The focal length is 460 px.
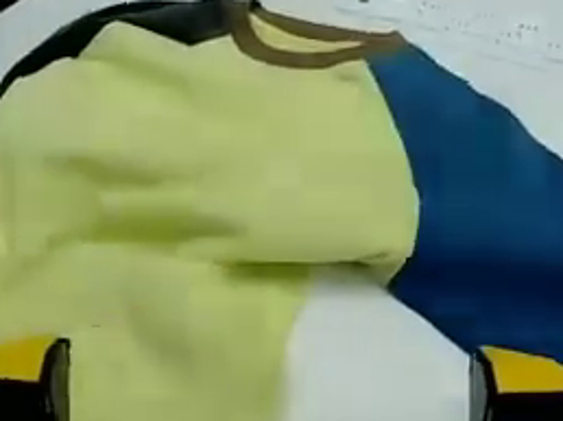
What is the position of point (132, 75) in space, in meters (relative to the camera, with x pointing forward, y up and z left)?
(0.297, 0.092, 0.104)

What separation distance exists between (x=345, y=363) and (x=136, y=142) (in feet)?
0.484

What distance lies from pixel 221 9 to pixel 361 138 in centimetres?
18.1

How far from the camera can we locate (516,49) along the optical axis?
0.294m

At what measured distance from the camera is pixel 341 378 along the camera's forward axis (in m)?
0.173

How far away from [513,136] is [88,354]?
24.1 centimetres

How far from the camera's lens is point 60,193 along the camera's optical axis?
218 mm

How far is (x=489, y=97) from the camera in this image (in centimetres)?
26.4

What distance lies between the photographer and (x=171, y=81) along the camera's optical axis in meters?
0.301

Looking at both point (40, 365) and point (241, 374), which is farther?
point (241, 374)

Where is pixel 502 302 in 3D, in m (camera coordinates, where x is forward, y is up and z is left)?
(0.174, -0.041, -0.092)

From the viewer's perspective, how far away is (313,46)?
1.028ft

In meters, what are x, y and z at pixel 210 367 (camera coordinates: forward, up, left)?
(0.177, -0.064, 0.028)

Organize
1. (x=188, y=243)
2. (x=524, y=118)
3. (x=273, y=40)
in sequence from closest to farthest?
(x=188, y=243) < (x=524, y=118) < (x=273, y=40)

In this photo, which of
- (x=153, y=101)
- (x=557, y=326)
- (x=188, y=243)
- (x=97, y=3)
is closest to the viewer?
(x=557, y=326)

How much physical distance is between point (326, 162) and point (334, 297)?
7.6cm

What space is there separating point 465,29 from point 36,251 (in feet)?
1.098

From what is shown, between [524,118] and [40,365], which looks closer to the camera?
[40,365]

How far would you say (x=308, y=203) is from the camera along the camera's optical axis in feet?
0.701

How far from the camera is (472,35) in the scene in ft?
1.016

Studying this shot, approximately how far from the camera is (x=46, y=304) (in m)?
0.203

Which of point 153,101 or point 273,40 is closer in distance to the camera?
point 153,101

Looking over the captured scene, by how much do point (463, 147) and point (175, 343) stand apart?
0.173 meters
